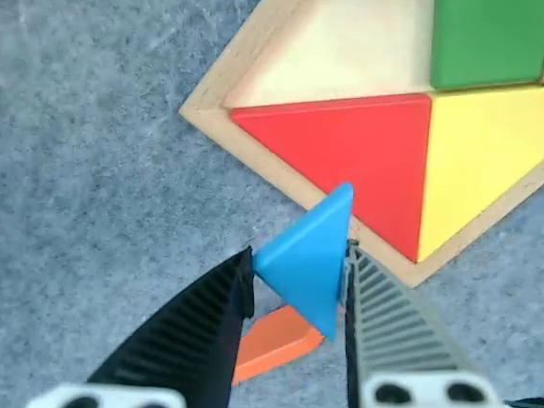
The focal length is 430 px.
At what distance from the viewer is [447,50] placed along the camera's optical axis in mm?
134

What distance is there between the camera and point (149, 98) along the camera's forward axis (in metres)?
0.152

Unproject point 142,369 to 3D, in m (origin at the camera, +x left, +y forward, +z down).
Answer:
(0.025, 0.085, 0.032)

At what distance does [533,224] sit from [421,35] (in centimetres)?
9.4

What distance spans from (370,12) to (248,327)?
0.141m

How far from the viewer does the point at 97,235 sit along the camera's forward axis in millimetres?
179

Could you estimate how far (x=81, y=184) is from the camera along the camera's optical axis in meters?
0.168

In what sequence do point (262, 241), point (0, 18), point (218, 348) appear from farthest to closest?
point (262, 241) → point (0, 18) → point (218, 348)

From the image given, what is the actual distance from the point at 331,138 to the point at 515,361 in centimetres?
15.8

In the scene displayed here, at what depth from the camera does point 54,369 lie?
215 millimetres

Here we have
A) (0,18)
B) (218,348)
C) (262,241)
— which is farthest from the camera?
(262,241)

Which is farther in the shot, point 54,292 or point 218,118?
point 54,292

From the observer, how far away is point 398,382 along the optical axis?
77 millimetres

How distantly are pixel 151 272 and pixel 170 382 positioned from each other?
4.32 inches

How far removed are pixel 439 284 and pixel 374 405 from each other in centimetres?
13.3

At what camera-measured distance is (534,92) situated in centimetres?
14.1

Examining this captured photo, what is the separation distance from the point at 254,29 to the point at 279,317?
12.1 cm

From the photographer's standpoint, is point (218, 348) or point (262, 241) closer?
point (218, 348)

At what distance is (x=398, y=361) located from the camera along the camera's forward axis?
0.083 m

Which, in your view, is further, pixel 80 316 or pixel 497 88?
pixel 80 316

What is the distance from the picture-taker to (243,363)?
0.181 m

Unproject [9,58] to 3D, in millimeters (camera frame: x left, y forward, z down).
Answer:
(88, 146, -49)

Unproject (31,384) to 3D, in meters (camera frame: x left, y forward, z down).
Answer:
(0.120, 0.220, 0.091)
